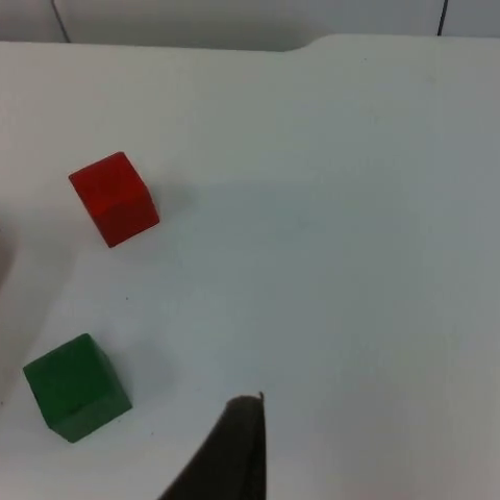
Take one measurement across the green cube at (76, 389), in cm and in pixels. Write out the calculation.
Physical size: about 6.7 cm
Endpoints: (54, 349), (98, 428)
Size in pixels = sqrt((98 - 54)^2 + (428 - 349)^2) = 90 px
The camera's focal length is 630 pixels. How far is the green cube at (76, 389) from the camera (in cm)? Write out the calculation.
Distance = focal length * physical size / size in pixels = 630 * 6.7 / 90 = 46.9 cm
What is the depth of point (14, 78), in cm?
63.9
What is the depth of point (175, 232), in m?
0.547
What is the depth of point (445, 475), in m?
0.446
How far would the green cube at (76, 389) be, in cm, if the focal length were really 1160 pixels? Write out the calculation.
Distance = focal length * physical size / size in pixels = 1160 * 6.7 / 90 = 86.4 cm
